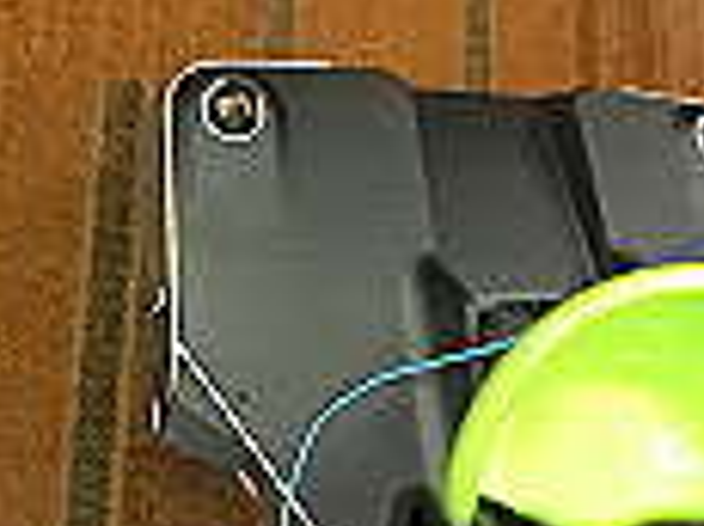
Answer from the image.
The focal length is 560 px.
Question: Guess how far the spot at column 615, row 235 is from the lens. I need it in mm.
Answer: 562

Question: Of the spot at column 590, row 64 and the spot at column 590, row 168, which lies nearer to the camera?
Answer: spot at column 590, row 168

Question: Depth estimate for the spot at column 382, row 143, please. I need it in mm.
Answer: 498

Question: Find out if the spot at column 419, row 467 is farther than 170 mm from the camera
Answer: yes

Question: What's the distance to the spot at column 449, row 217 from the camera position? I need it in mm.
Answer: 533

